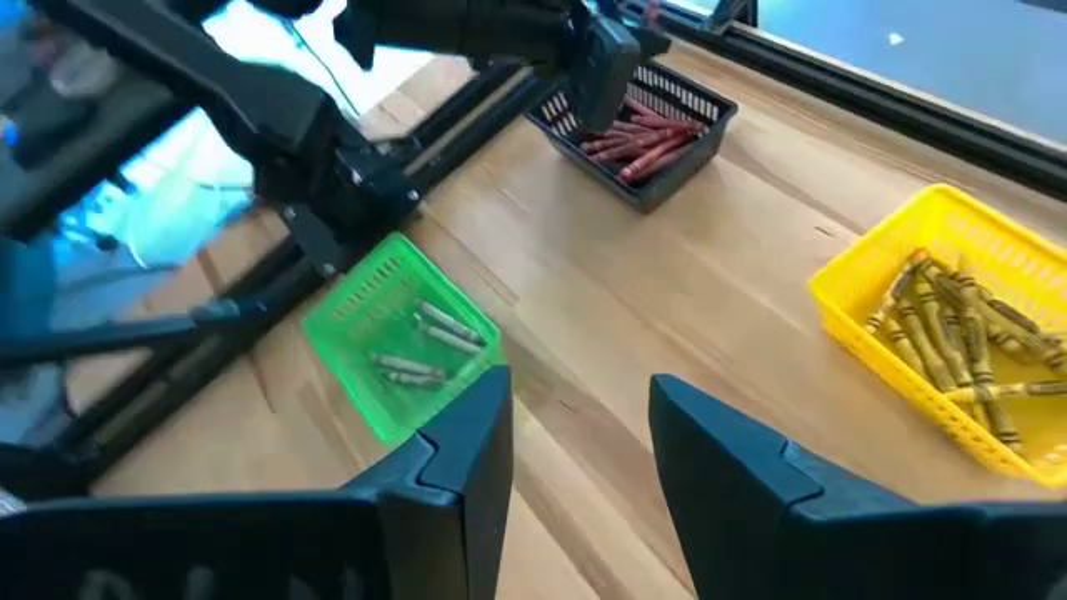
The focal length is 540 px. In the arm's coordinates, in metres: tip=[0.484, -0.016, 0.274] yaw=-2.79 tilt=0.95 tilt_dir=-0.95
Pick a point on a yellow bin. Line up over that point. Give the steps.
Yellow bin: at (946, 224)
Where the gripper would land: (717, 548)
Gap right in the picture ≈ 0.173 m
Gap up in the picture ≈ 0.182 m
Picture right, in the arm's axes = (cos(yaw), sin(yaw)) = (cos(-2.79), sin(-2.79)) = (-0.939, -0.344)
Picture up, in the arm's axes = (-sin(yaw), cos(yaw)) = (0.344, -0.939)
Move = gap right × picture right + gap up × picture up = 0.173 × (-0.939, -0.344) + 0.182 × (0.344, -0.939) = (-0.100, -0.230) m
New position = tip + move = (0.484, -0.016) + (-0.100, -0.230) = (0.384, -0.246) m
Distance to move = √((-0.100)² + (-0.230)²) = 0.251 m
Lined up before the move (within 0.02 m)? 0.251 ≥ 0.02, so no
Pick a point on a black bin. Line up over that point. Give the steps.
Black bin: at (687, 102)
Where the gripper would land: (717, 548)
Gap right in the picture ≈ 0.031 m (measured parallel to the ground, though from here the point appears left of the landing spot)
Gap up in the picture ≈ 0.342 m
Picture right, in the arm's axes = (cos(yaw), sin(yaw)) = (cos(-2.79), sin(-2.79)) = (-0.939, -0.344)
Picture up, in the arm's axes = (-sin(yaw), cos(yaw)) = (0.344, -0.939)
Move = gap right × picture right + gap up × picture up = 0.031 × (-0.939, -0.344) + 0.342 × (0.344, -0.939) = (0.089, -0.332) m
New position = tip + move = (0.484, -0.016) + (0.089, -0.332) = (0.573, -0.348) m
Distance to move = √(0.089² + (-0.332)²) = 0.344 m
Lined up before the move (within 0.02 m)? 0.344 ≥ 0.02, so no
